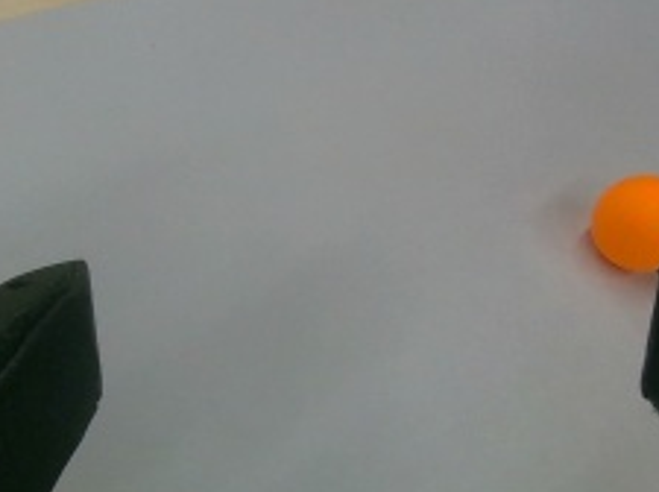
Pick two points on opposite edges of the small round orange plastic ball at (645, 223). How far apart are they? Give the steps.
True size ≈ 3.8 cm
Edge pixels: (645, 177), (645, 270)
Size in pixels = 270 - 177 = 93 px
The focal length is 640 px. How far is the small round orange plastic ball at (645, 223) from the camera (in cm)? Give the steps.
Distance = focal length * true size / size in pixels = 640 * 3.8 / 93 = 26.2 cm
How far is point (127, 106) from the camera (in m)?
0.284
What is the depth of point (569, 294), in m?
0.260
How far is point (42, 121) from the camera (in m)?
0.270
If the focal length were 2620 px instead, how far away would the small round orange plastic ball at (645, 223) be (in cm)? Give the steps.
Distance = focal length * true size / size in pixels = 2620 * 3.8 / 93 = 107.1 cm
